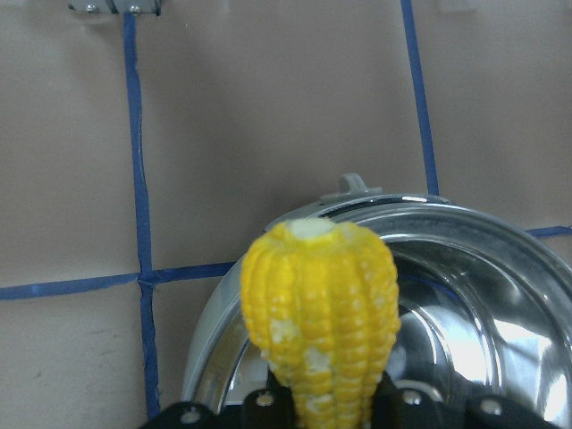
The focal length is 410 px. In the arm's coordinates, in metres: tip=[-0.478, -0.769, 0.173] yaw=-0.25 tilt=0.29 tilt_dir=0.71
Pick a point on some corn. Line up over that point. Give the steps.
Corn: at (318, 286)
Where the gripper would land: (320, 364)
Error right in the picture ≈ -0.009 m
Error up in the picture ≈ 0.032 m
Picture right, in the arm's axes = (cos(yaw), sin(yaw)) = (cos(-0.25), sin(-0.25)) = (0.969, -0.247)
Picture up, in the arm's axes = (-sin(yaw), cos(yaw)) = (0.247, 0.969)
Move = error right × picture right + error up × picture up = -0.009 × (0.969, -0.247) + 0.032 × (0.247, 0.969) = (-0.001, 0.033) m
New position = tip + move = (-0.478, -0.769) + (-0.001, 0.033) = (-0.479, -0.736) m
Length of the move = √((-0.001)² + 0.033²) = 0.033 m
Already lined up (within 0.02 m)? 0.033 ≥ 0.02, so no
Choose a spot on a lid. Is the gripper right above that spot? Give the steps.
Lid: at (485, 303)
Where the gripper would land: (320, 364)
Error right in the picture ≈ 0.136 m
Error up in the picture ≈ 0.011 m
Picture right, in the arm's axes = (cos(yaw), sin(yaw)) = (cos(-0.25), sin(-0.25)) = (0.969, -0.247)
Picture up, in the arm's axes = (-sin(yaw), cos(yaw)) = (0.247, 0.969)
Move = error right × picture right + error up × picture up = 0.136 × (0.969, -0.247) + 0.011 × (0.247, 0.969) = (0.135, -0.023) m
New position = tip + move = (-0.478, -0.769) + (0.135, -0.023) = (-0.343, -0.792) m
Length of the move = √(0.135² + (-0.023)²) = 0.137 m
Lined up (within 0.02 m)? 0.137 ≥ 0.02, so no
